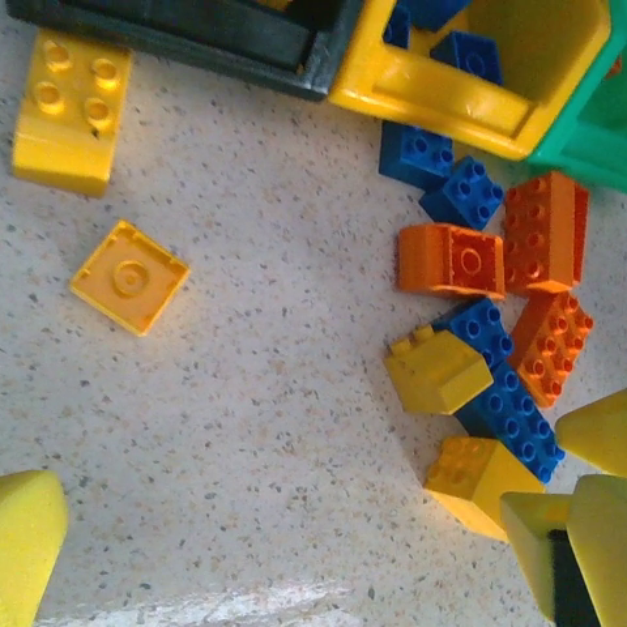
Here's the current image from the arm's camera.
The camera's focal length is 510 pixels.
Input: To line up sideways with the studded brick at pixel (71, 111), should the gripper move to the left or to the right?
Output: left
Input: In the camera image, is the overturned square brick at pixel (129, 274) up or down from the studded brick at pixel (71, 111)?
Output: down
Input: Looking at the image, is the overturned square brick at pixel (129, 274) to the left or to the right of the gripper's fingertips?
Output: left
